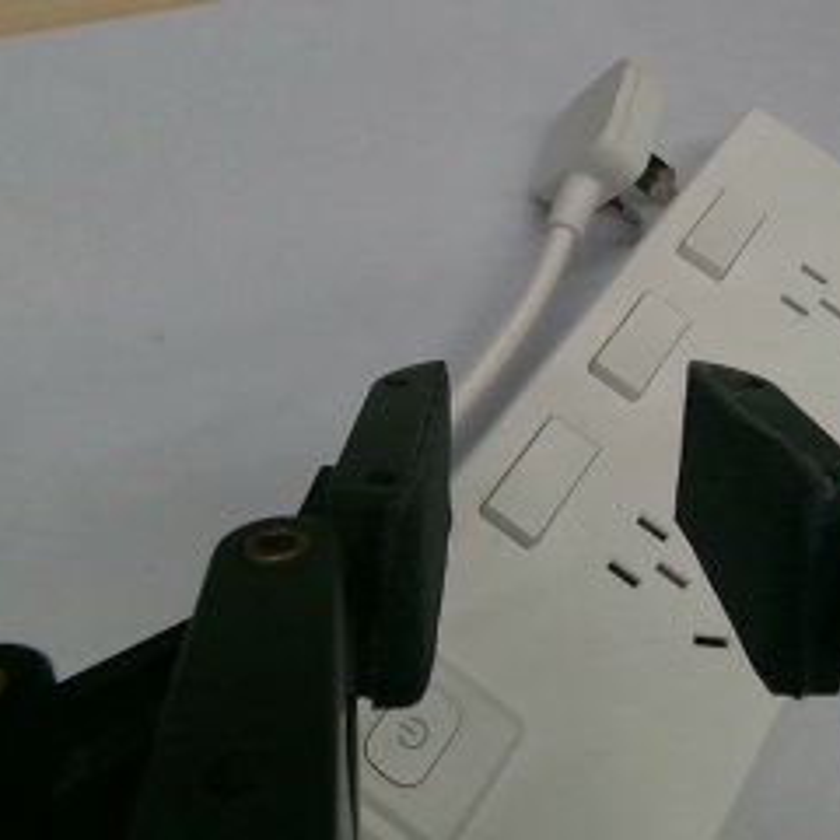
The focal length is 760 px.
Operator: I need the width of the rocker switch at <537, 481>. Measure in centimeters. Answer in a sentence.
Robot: The breadth of the rocker switch at <537, 481> is about 1.4 cm.
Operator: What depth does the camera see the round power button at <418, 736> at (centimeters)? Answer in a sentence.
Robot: In this image, the depth of the round power button at <418, 736> is roughly 14.3 cm.
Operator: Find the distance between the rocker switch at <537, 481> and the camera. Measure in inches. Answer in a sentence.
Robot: The rocker switch at <537, 481> appears at a camera distance of 6.6 in.
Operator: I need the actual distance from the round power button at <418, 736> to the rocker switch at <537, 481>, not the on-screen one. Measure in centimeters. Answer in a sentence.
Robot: The round power button at <418, 736> and the rocker switch at <537, 481> sit about 5.8 cm from each other.
